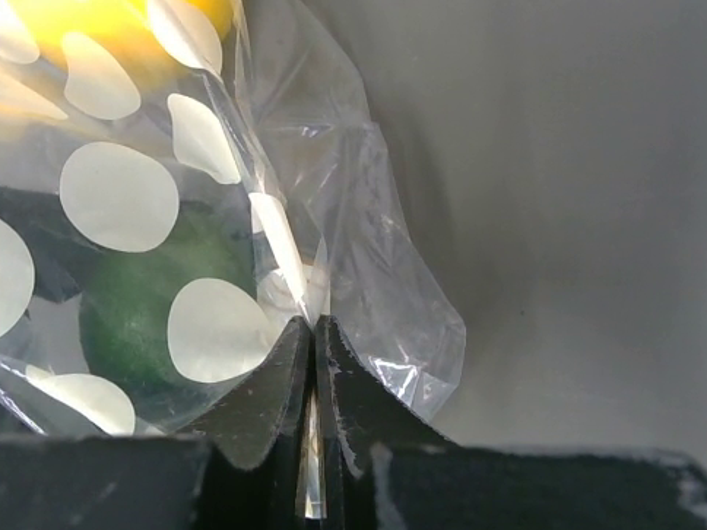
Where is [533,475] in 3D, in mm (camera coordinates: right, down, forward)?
(10, 12, 33)

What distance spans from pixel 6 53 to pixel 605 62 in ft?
0.594

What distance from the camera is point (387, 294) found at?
0.175 m

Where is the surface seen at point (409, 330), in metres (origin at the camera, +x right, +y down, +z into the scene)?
(0.017, 0.020, 0.175)

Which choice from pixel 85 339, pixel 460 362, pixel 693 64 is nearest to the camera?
pixel 693 64

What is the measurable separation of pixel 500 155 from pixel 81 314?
123 mm

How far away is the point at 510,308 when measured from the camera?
0.168 m

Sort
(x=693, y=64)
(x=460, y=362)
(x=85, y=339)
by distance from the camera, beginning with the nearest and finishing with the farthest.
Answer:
(x=693, y=64) → (x=85, y=339) → (x=460, y=362)

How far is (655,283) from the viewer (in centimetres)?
14.4

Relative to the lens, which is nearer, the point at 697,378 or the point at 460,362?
the point at 697,378

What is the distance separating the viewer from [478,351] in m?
0.177

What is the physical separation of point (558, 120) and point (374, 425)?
0.102 metres

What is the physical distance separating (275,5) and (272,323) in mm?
102

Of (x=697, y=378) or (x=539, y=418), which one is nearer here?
(x=697, y=378)

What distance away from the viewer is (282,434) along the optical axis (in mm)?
75

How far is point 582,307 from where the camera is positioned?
156 millimetres

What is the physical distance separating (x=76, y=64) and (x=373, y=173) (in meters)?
0.101

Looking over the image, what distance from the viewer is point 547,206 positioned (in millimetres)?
154

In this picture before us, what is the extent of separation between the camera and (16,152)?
16.0cm

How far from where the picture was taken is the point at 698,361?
0.143m

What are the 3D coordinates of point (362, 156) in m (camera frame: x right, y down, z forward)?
(0.003, -0.034, 0.177)

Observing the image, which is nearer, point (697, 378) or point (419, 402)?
point (697, 378)
